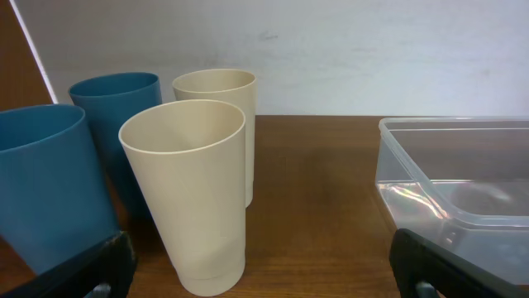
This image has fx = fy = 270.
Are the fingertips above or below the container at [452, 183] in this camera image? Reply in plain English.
The fingertips appear below the container at [452, 183] in the camera image.
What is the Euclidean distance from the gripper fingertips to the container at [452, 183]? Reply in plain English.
Distance from the claw tips to the container at [452, 183] is estimated at 410 mm.
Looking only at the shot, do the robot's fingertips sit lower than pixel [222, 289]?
No.
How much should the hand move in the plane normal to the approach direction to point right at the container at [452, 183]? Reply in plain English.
The sideways and vertical offset from the gripper's axis to the container at [452, 183] is 278 mm right and 146 mm down.
